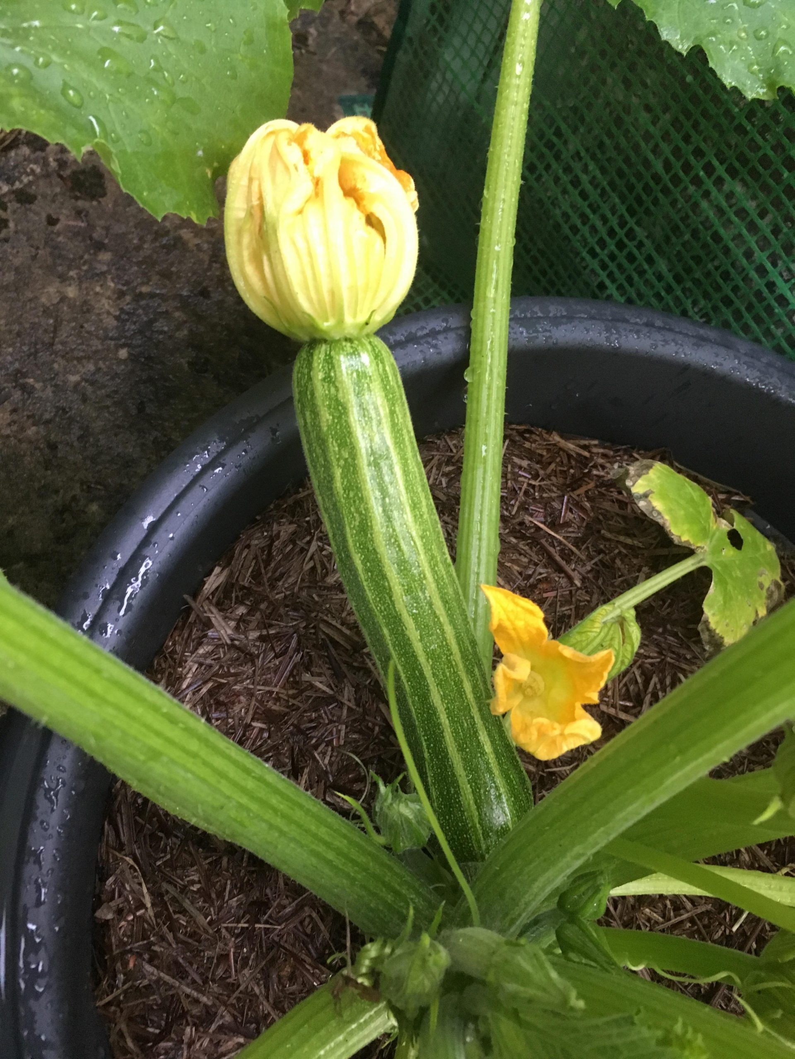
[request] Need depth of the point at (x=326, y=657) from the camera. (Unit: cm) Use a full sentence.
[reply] Relative to the camera, the point at (x=326, y=657) sits at a depth of 47.3 cm.
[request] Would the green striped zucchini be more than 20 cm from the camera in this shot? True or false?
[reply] True.
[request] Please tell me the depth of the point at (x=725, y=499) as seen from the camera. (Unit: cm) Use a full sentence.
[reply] Judging by eye, the point at (x=725, y=499) is 51.7 cm from the camera.
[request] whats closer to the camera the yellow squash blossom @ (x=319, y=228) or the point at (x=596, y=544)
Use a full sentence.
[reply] Between the yellow squash blossom @ (x=319, y=228) and the point at (x=596, y=544), the one more in the foreground is the yellow squash blossom @ (x=319, y=228).
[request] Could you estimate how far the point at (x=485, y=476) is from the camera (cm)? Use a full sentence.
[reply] The depth of the point at (x=485, y=476) is 43.7 cm.
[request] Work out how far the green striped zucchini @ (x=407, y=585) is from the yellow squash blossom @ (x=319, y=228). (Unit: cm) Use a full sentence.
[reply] Taking depth into account, the green striped zucchini @ (x=407, y=585) and the yellow squash blossom @ (x=319, y=228) are 12.4 cm apart.
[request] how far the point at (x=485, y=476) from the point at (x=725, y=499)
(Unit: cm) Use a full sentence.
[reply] The real-world distance between the point at (x=485, y=476) and the point at (x=725, y=499) is approximately 13.9 cm.
